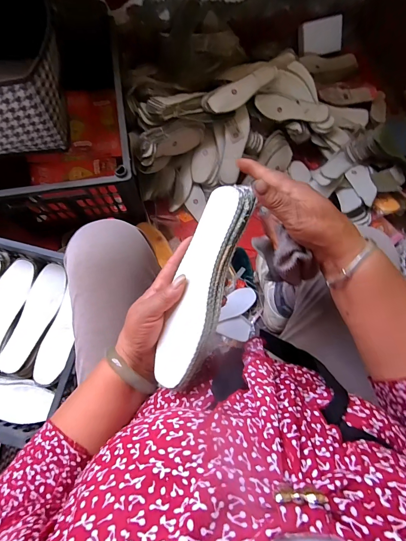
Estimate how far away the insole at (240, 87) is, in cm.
82.0
